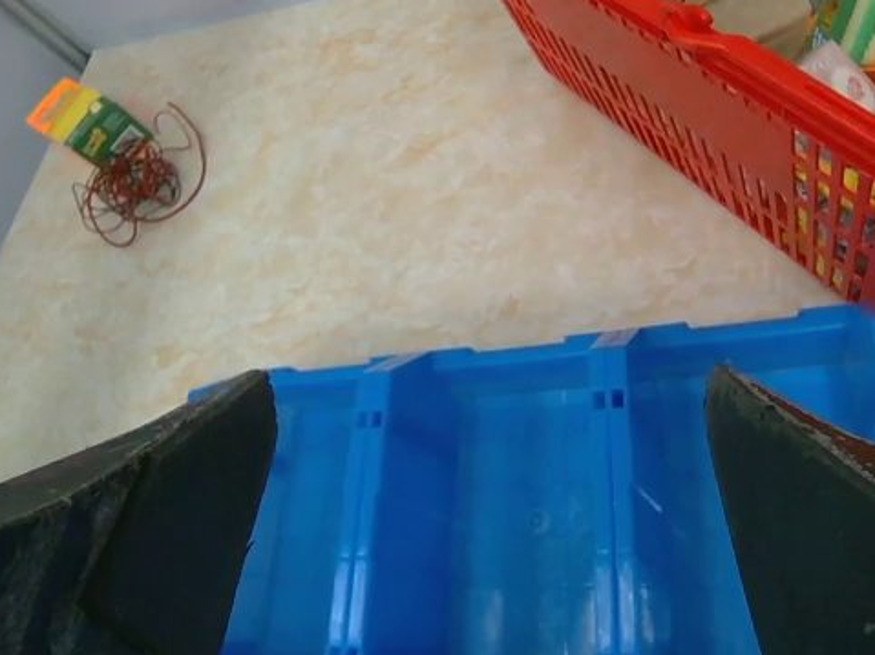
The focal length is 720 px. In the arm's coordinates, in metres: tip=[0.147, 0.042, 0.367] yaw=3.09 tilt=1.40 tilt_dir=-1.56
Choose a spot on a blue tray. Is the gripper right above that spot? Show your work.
Blue tray: at (492, 537)
Going straight down, the gripper lands at: (691, 584)
Gap right in the picture ≈ -0.133 m
Gap up in the picture ≈ 0.038 m
Picture right, in the arm's axes = (cos(yaw), sin(yaw)) = (cos(3.09), sin(3.09)) = (-0.999, 0.052)
Picture up, in the arm's axes = (-sin(yaw), cos(yaw)) = (-0.052, -0.999)
Move = gap right * picture right + gap up * picture up = -0.133 * (-0.999, 0.052) + 0.038 * (-0.052, -0.999) = (0.131, -0.045) m
Goal = tip + move = (0.147, 0.042) + (0.131, -0.045) = (0.278, -0.003) m
Length of the move = sqrt(0.131^2 + (-0.045)^2) = 0.139 m
Lined up (within 0.02 m)? 0.139 >= 0.02, so no
